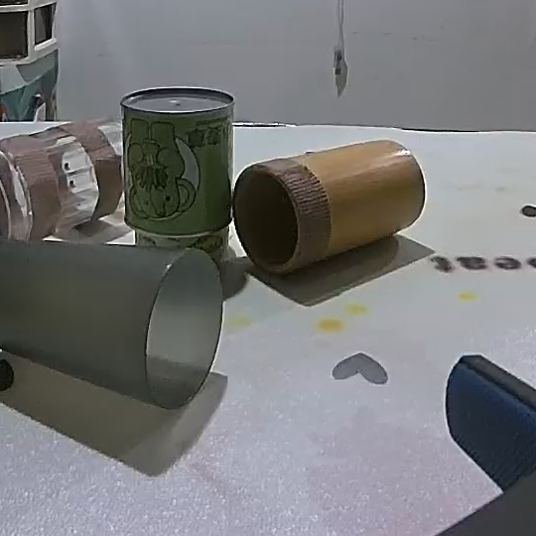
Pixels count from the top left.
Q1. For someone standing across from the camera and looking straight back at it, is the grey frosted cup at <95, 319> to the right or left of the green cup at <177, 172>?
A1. right

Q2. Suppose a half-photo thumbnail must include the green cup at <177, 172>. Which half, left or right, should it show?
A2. left

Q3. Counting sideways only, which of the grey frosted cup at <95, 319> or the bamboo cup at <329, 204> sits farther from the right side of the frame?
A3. the grey frosted cup

